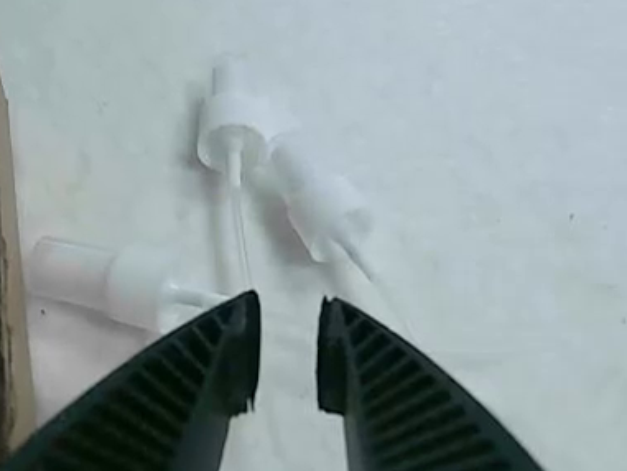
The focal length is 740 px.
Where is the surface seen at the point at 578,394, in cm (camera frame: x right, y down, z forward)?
(7.9, 4.7, 22.5)

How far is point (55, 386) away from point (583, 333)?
0.161 metres

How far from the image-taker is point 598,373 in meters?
0.230

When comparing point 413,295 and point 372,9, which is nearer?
point 413,295

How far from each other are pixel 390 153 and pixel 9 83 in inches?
5.71

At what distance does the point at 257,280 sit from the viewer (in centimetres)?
23.6

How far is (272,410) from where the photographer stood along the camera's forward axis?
21.3 centimetres

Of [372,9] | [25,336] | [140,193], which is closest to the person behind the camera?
[25,336]

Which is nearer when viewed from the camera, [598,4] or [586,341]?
[586,341]

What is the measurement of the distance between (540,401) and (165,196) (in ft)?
0.448

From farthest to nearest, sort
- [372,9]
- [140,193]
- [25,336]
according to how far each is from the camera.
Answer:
1. [372,9]
2. [140,193]
3. [25,336]

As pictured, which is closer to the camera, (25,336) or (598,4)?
(25,336)

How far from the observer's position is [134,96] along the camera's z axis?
0.910ft

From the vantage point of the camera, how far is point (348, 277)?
24.0 centimetres

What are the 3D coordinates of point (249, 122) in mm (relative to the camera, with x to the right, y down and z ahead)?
(-22, -38, 249)

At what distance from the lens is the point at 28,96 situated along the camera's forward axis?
0.272 metres

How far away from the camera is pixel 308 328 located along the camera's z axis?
0.229 m

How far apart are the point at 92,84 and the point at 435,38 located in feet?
0.465

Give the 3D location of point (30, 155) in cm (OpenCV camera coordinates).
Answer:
(-9.8, -2.8, 25.7)

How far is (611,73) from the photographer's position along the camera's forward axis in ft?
1.015

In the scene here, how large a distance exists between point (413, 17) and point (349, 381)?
23.8 centimetres

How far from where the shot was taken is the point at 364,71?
0.296 meters

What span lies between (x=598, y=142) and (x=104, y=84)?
19.0 centimetres
